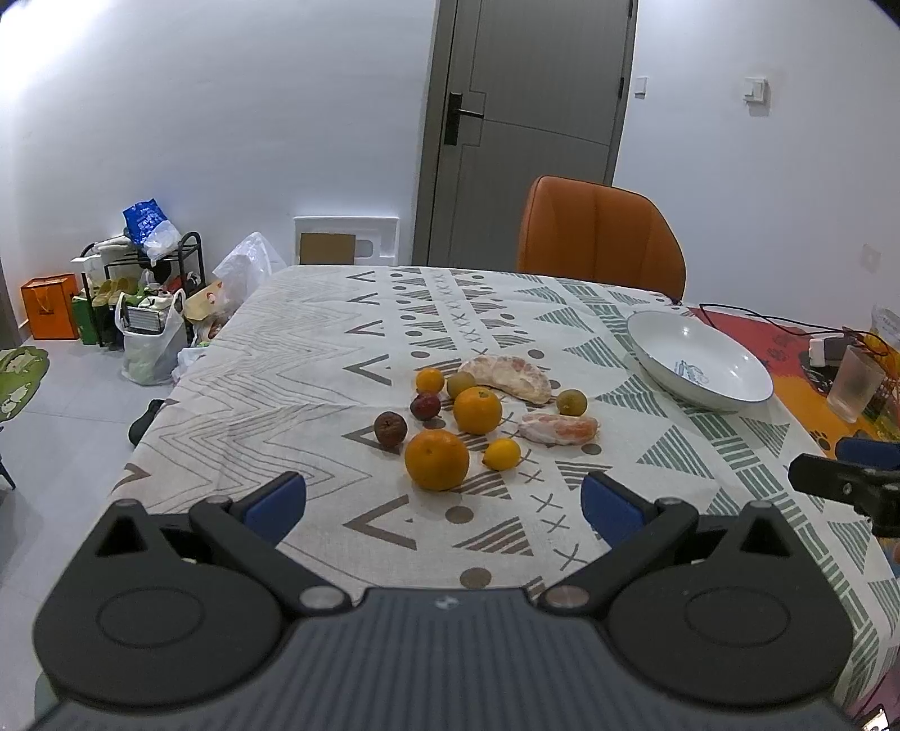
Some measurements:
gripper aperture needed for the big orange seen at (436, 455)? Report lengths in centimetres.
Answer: roughly 4.3 centimetres
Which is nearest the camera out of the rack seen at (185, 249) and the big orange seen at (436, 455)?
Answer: the big orange
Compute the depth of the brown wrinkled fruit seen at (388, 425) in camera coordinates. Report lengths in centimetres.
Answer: roughly 30.9 centimetres
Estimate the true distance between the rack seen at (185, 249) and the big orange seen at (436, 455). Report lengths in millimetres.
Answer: roughly 1816 millimetres
